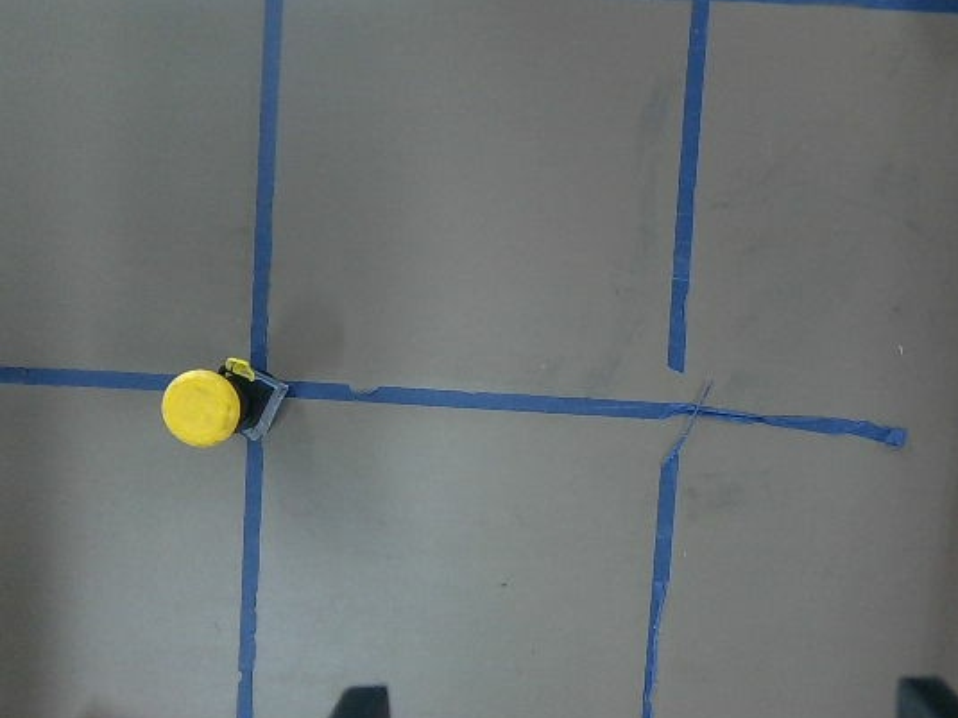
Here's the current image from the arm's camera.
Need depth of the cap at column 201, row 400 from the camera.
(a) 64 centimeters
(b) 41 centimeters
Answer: (b)
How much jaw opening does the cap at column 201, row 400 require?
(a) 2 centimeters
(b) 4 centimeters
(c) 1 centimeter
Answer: (b)
